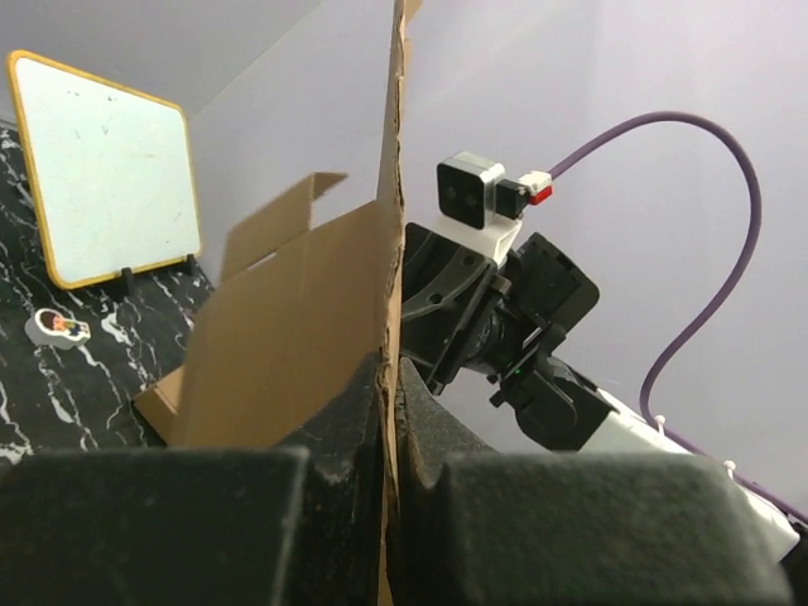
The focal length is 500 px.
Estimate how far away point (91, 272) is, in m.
0.50
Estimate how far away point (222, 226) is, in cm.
81.3
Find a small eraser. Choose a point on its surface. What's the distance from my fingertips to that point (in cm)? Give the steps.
Where the fingertips would meet: pixel (388, 369), depth ≈ 14.9 cm
Small eraser: pixel (48, 327), depth ≈ 43.5 cm
Forward = object depth - fingertip depth = 43.5 - 14.9 = 28.6 cm
Right of the fingertips ≈ -30.6 cm
Down from the fingertips ≈ 0.0 cm
Distance = √(forward² + right² + down²) = √(28.6² + (-30.6)² + 0.0²) = 41.9 cm
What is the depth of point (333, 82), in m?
0.77
